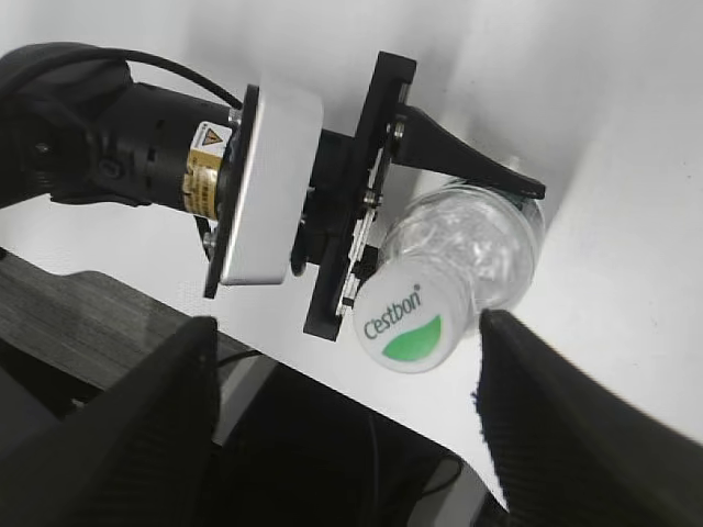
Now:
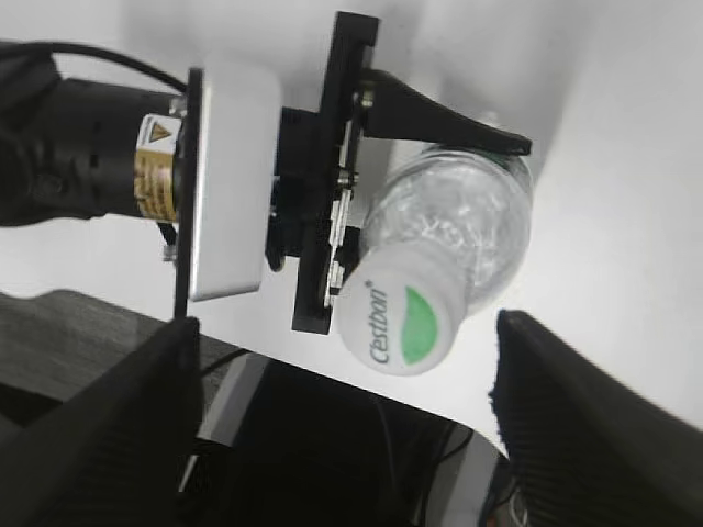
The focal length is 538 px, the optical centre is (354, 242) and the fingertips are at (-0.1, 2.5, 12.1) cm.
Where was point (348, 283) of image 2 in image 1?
[364, 287]
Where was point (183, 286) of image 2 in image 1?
[217, 270]
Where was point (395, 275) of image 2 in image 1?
[407, 284]
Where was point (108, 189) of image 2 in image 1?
[159, 181]
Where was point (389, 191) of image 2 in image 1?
[410, 214]
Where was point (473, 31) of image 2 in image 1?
[505, 81]
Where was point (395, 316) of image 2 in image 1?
[404, 318]
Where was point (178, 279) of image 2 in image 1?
[212, 265]
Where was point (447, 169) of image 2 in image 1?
[465, 201]
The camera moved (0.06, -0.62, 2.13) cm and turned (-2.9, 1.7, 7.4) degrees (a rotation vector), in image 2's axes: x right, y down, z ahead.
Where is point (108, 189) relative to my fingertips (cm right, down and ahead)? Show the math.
Match in image 1: (159, 181)
Lens distortion: small
With the camera's turn undone = (159, 181) rotated by (2.9, -1.7, -7.4) degrees = (131, 180)
Shift in x = 131 − 108 = 23 px
Pixels from centre = 131 − 354 = -223 px
Depth = (focal length × move right − pixels from centre × move ahead) / shift = (538 × 0.06 − (-223) × 2.13) / 23 = (32.28 − (-474.99)) / 23 = 507.27 / 23 = 22.1 cm
Right of the camera = (x − centre x) × depth / focal length = (108 − 354) × 22.1 / 538 = -10.1 cm
Down from the camera = (y − centre y) × depth / focal length = (189 − 242) × 22.1 / 538 = -2.2 cm
Offset = (right, down, depth) − fingertips = (-10.1, -2.2, 22.1) − (-0.1, 2.5, 12.1) = (-10.0, -4.7, 10.0) cm
Is that point where the fingertips would close? no
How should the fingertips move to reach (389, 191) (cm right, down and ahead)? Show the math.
Match in image 1: (410, 214)
Lens distortion: small
With the camera's turn undone = (410, 214) rotated by (2.9, -1.7, -7.4) degrees = (388, 181)
Shift in y = 181 − 191 = -10 px
Pixels from centre = 181 − 242 = -61 px
Depth = (focal length × move down − pixels from centre × move ahead) / shift = (538 × (-0.62) − (-61) × 2.13) / (-10) = (-333.56 − (-129.93)) / (-10) = -203.63 / (-10) = 20.4 cm
Right of the camera = (x − centre x) × depth / focal length = (389 − 354) × 20.4 / 538 = 1.3 cm
Down from the camera = (y − centre y) × depth / focal length = (191 − 242) × 20.4 / 538 = -1.9 cm
Offset = (right, down, depth) − fingertips = (1.3, -1.9, 20.4) − (-0.1, 2.5, 12.1) = (1.4, -4.4, 8.3) cm
Is that point where the fingertips would close? no
